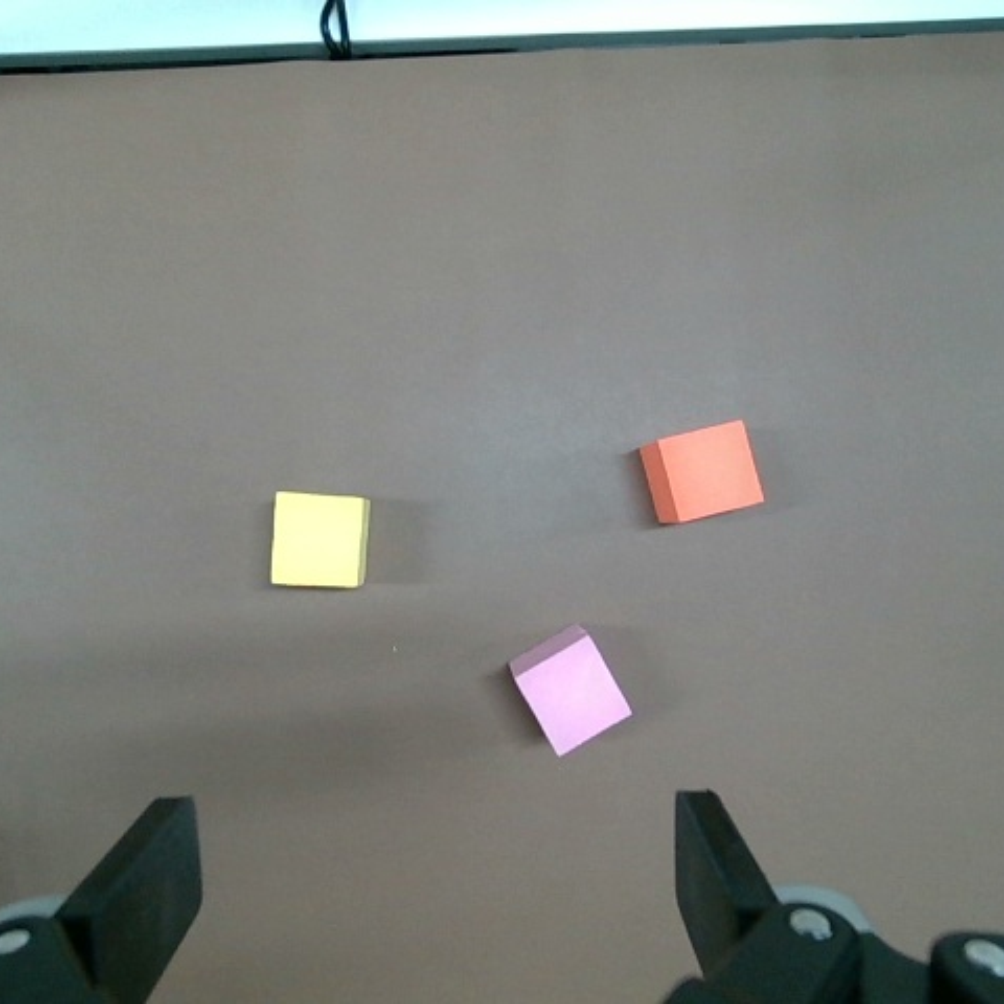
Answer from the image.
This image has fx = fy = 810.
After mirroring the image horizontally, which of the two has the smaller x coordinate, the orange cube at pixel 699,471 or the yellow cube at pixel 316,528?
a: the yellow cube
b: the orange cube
b
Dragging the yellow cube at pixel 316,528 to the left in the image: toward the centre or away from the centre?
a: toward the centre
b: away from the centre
b
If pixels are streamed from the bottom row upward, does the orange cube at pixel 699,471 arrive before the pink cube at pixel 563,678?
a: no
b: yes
a
